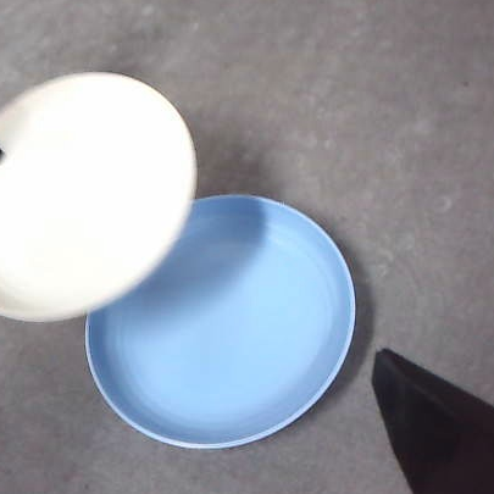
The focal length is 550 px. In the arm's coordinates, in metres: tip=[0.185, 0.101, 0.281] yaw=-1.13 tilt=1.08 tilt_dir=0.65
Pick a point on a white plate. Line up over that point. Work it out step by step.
White plate: at (66, 195)
Spot straight below the gripper: below the picture
Offset right in the picture ≈ -0.140 m
Offset up in the picture ≈ 0.225 m
Picture right, in the arm's axes = (cos(yaw), sin(yaw)) = (cos(-1.13), sin(-1.13)) = (0.427, -0.904)
Picture up, in the arm's axes = (-sin(yaw), cos(yaw)) = (0.904, 0.427)
Move = offset right × picture right + offset up × picture up = -0.140 × (0.427, -0.904) + 0.225 × (0.904, 0.427) = (0.144, 0.223) m
Goal = tip + move = (0.185, 0.101) + (0.144, 0.223) = (0.329, 0.324) m
Distance to move = √(0.144² + 0.223²) = 0.265 m
Already lined up (within 0.02 m)? 0.265 ≥ 0.02, so no
